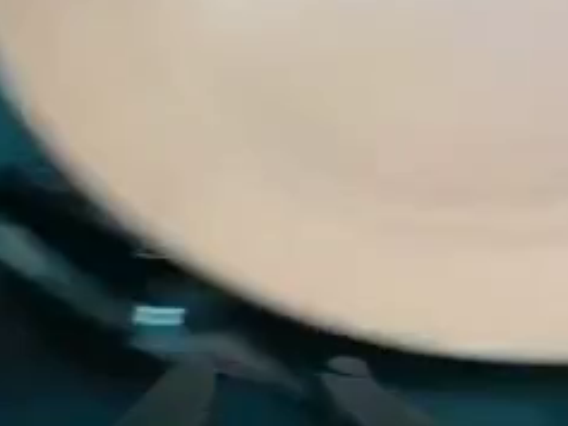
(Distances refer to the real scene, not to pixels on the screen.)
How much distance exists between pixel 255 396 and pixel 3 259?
0.069 metres

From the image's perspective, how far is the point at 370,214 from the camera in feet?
0.564

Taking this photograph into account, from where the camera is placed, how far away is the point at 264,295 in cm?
15.0

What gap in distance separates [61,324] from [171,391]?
0.097 meters

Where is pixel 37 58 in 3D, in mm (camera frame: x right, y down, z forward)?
(-53, -33, 163)

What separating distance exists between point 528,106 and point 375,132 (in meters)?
0.035

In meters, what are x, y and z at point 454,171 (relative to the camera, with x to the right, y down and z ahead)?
(0.038, -0.009, 0.182)

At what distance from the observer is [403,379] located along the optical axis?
17.5 cm

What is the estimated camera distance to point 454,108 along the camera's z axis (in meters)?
0.188

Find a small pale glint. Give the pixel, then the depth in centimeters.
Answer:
[154,319], 17.6 centimeters

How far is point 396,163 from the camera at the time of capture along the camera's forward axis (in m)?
0.183

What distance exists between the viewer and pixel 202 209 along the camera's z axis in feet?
0.511

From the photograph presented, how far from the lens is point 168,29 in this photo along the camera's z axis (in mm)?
191

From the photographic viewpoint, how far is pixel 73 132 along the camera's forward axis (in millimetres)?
154
